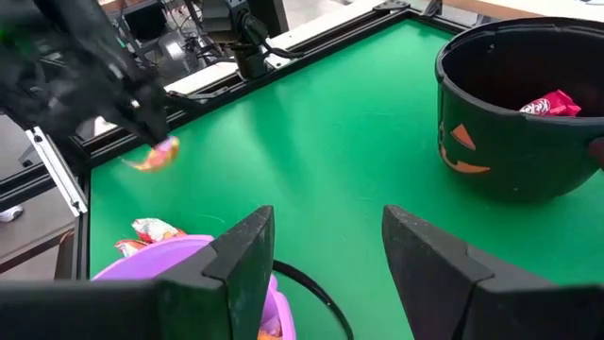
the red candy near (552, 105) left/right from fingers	Right: 27.0 cm
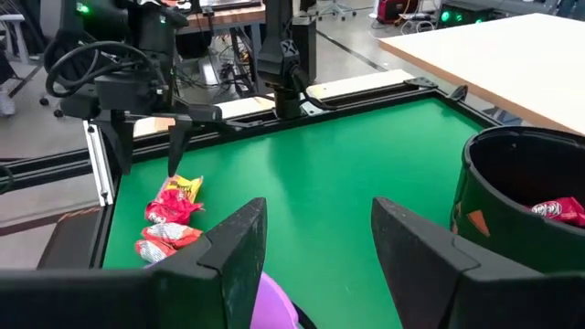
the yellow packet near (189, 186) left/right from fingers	Left: 18.0 cm
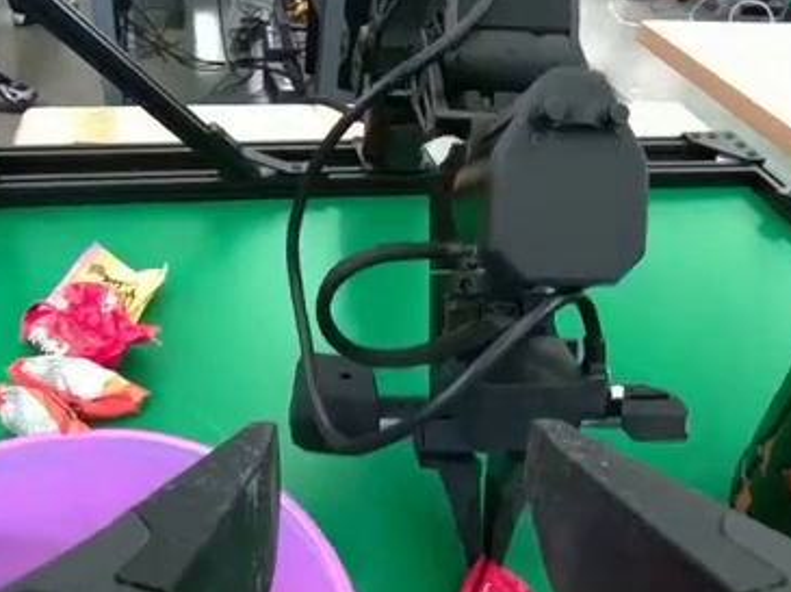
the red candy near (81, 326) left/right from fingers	Left: 17.4 cm
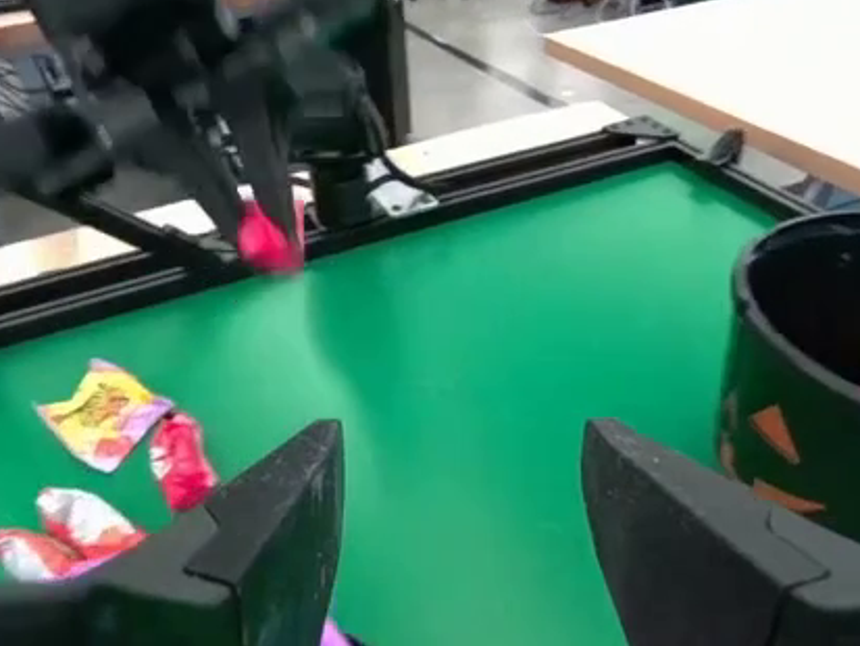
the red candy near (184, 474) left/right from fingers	Left: 14.7 cm
